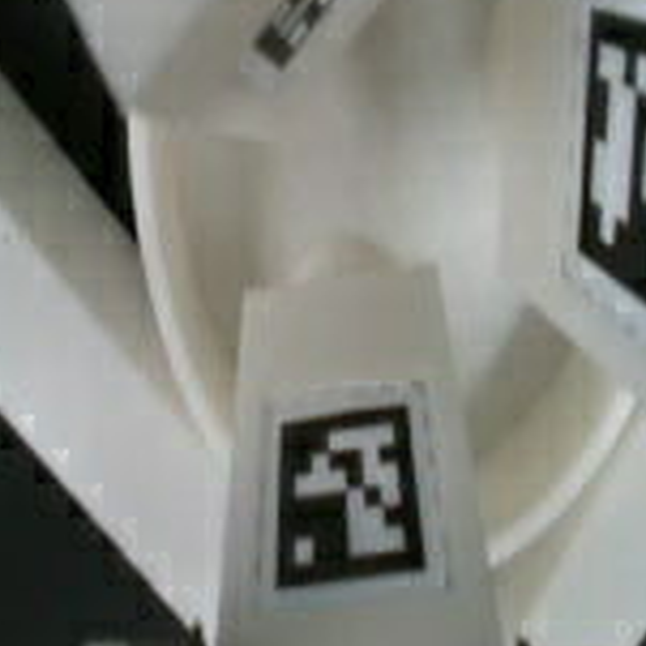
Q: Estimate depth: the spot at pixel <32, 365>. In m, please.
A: The spot at pixel <32, 365> sits about 0.130 meters away.
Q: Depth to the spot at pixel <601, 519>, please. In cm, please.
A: Estimated at 13.5 centimeters.
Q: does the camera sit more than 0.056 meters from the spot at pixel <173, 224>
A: yes
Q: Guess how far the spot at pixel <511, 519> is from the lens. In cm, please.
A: It's about 13.8 centimeters away.
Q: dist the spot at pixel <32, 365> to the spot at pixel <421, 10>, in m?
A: roughly 0.087 meters
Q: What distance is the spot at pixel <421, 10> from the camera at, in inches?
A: The depth is 5.4 inches.
